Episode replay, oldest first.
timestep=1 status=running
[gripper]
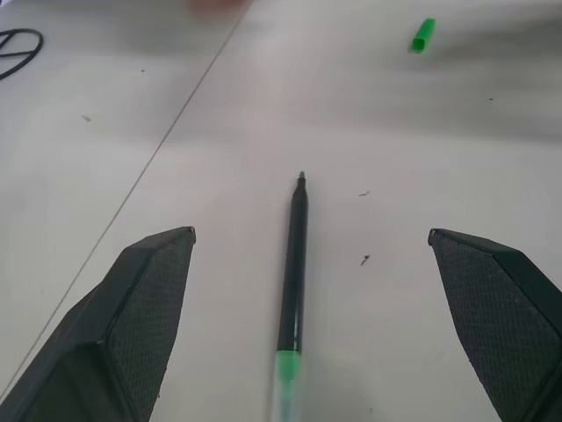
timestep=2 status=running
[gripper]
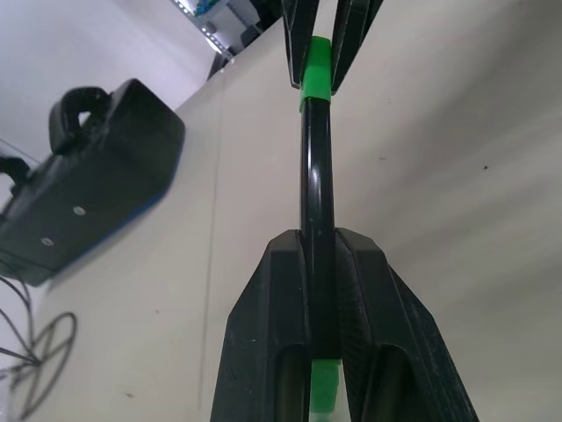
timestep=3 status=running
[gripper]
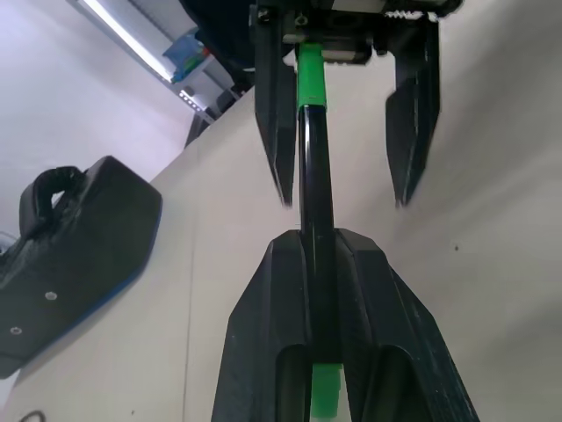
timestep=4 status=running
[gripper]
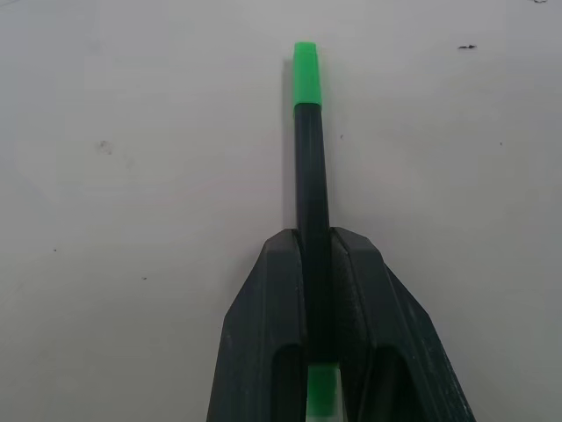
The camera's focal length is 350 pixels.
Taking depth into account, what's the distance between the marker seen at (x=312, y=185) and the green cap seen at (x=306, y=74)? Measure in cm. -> Roughly 4.2 cm.
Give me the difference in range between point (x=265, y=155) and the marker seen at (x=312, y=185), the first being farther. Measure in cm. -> Roughly 2.0 cm.
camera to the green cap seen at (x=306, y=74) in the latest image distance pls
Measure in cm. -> Roughly 11.7 cm.
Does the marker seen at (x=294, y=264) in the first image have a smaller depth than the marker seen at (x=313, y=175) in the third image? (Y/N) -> N.
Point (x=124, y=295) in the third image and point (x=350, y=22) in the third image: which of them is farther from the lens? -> Point (x=124, y=295) in the third image.
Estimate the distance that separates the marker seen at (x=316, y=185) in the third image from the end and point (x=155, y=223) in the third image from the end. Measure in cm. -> Roughly 40.0 cm.
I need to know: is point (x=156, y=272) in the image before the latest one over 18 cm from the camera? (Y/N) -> Y.
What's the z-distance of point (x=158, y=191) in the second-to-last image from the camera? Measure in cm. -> Roughly 64.7 cm.
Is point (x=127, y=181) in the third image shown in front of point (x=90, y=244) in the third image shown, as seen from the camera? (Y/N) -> N.
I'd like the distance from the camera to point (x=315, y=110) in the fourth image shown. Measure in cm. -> Roughly 11.2 cm.
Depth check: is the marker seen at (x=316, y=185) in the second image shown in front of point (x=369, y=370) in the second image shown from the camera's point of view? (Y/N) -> N.
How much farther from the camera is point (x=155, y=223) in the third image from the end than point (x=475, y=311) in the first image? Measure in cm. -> 37.8 cm.
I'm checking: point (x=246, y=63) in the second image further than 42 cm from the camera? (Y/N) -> Y.
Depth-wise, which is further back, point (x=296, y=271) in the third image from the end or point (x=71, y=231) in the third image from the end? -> Point (x=71, y=231) in the third image from the end.
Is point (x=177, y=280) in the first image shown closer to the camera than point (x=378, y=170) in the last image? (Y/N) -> Y.
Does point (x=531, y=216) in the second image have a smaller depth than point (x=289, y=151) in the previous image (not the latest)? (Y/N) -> N.
